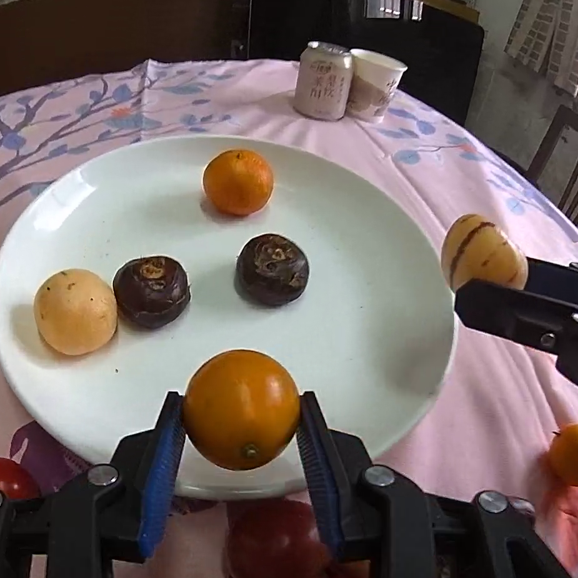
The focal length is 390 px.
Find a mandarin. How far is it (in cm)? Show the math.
Pixel: (237, 182)
Edge pixels: (202, 183), (274, 183)
Size in the image = 274 - 202 = 72 px
Real size: about 4.7 cm
Distance = focal length * real size / size in the image = 390 * 4.7 / 72 = 25.5 cm
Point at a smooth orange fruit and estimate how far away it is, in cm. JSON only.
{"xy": [240, 408], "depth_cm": 10.0}
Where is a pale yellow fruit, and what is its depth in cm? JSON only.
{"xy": [75, 312], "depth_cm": 16.3}
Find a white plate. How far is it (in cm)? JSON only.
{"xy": [370, 298], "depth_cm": 22.3}
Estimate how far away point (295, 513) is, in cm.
12.0
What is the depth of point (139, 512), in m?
0.069
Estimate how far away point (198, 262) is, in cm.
23.1
